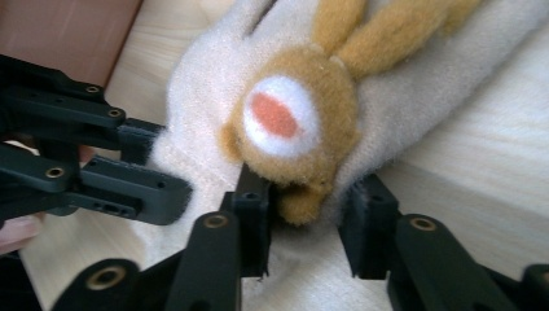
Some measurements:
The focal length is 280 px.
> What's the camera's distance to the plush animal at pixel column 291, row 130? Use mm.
74 mm.
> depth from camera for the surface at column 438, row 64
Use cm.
7.7 cm.
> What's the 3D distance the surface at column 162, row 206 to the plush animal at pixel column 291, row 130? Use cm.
7.0 cm.
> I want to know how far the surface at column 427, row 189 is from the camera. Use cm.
9.6 cm.
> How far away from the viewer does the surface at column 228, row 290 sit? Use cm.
4.8 cm.
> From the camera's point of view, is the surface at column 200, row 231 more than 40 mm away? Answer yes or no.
Yes.
